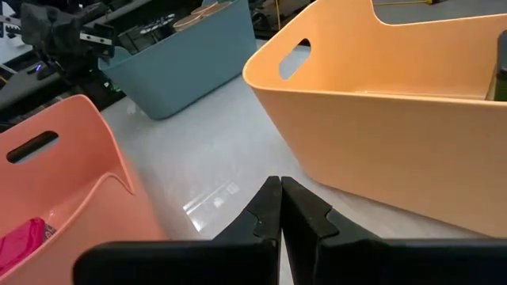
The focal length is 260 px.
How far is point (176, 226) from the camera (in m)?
0.271
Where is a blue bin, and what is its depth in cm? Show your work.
Pixel: (168, 75)
Edges: (122, 89), (255, 37)
Apparent size = sqrt((255 - 122)**2 + (89 - 37)**2) = 143 px
Real size ~ 23.7 cm
Distance = focal length * real size / apparent size = 260 * 23.7 / 143 = 43.1 cm
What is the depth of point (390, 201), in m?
0.192
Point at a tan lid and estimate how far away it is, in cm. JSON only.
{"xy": [194, 12], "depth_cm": 49.4}
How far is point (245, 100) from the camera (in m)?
0.414
